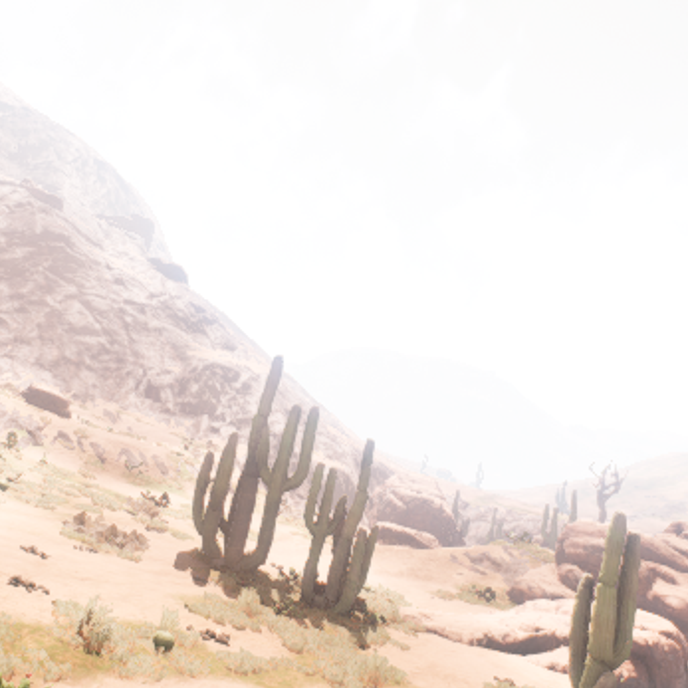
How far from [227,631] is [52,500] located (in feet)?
32.9

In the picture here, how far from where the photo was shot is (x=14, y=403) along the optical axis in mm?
27544

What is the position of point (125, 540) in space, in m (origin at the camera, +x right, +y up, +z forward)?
(-5.22, -4.52, 15.54)

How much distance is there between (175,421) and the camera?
148 feet

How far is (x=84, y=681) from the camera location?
7.75 m

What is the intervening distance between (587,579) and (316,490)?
6065mm

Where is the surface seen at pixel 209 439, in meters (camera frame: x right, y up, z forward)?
(-9.60, -6.35, 45.33)

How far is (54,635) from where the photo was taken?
8.42 meters

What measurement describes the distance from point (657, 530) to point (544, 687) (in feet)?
206

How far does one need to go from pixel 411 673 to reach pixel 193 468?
67.6 ft

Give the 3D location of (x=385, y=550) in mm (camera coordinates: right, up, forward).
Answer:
(1572, -8180, 27704)

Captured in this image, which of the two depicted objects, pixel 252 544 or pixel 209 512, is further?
pixel 252 544

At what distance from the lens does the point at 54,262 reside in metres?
50.8

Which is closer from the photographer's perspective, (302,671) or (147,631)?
(147,631)

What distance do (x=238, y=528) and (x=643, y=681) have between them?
33.3 feet

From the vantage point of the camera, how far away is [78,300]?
160 feet

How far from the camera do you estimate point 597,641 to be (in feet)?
36.9

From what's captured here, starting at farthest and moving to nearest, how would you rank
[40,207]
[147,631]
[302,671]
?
[40,207] → [302,671] → [147,631]

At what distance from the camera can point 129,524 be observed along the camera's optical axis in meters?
19.6

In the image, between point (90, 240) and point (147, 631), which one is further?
point (90, 240)

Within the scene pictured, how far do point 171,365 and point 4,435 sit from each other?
975 inches

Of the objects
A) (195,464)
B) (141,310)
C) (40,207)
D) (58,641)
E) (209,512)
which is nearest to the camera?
(58,641)

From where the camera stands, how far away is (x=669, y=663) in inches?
666
